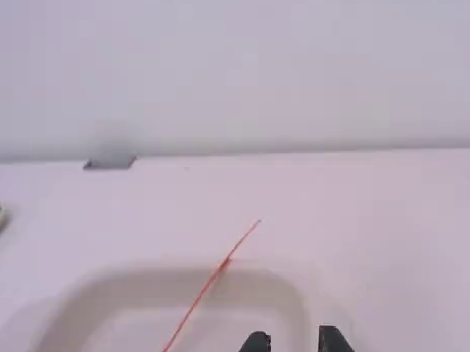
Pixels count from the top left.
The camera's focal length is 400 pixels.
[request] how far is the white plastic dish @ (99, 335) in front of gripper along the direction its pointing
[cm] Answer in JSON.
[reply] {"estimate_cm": 16.2}
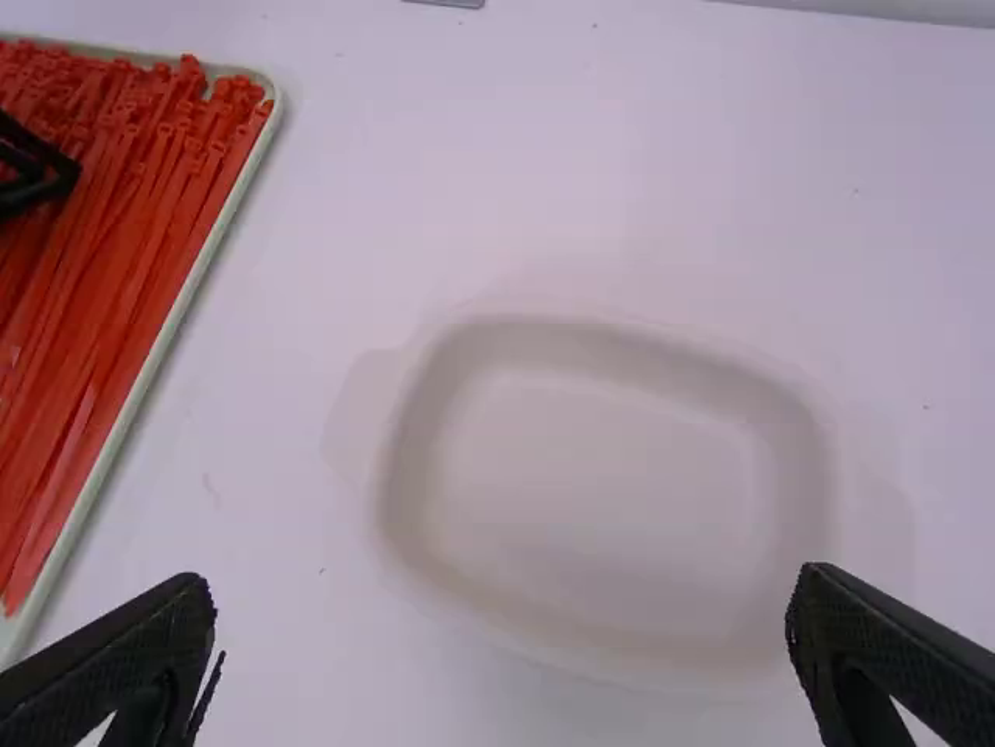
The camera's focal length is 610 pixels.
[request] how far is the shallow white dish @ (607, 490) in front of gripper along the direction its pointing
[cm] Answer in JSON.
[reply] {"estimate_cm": 16.2}
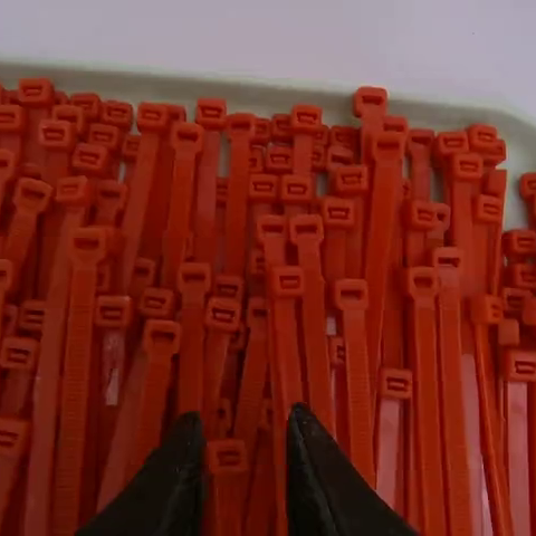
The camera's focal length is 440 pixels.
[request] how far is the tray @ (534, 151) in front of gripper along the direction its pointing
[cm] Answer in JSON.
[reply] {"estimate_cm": 7.7}
